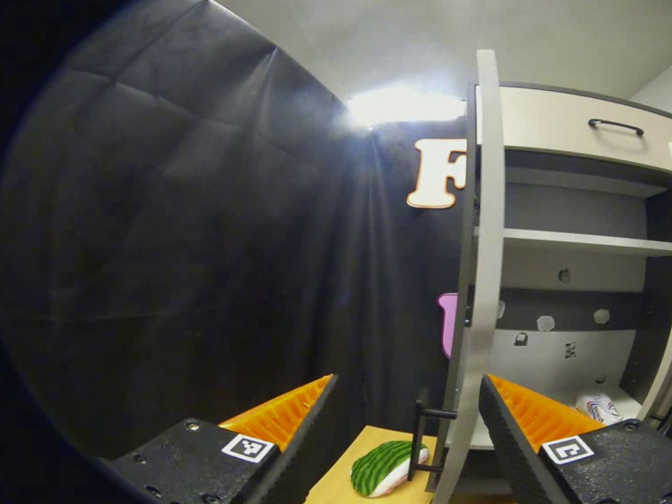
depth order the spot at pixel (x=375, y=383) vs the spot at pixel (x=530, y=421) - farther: the spot at pixel (x=375, y=383)
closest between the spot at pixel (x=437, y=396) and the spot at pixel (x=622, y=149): the spot at pixel (x=622, y=149)
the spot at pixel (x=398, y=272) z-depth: 38 in
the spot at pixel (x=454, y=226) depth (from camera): 34 in
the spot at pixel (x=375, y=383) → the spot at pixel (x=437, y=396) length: 10 in
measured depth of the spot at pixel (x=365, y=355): 40 in
